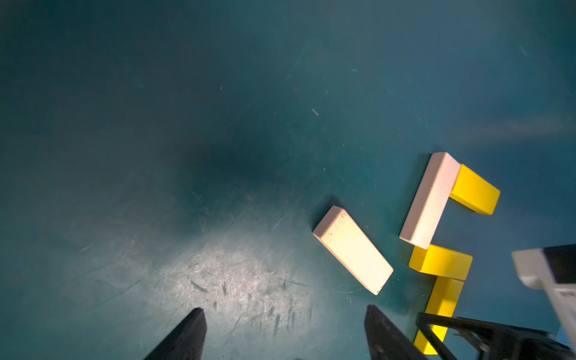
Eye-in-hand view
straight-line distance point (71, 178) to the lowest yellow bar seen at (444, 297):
34.3cm.
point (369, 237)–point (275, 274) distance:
9.4cm.
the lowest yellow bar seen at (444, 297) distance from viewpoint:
23.0cm.
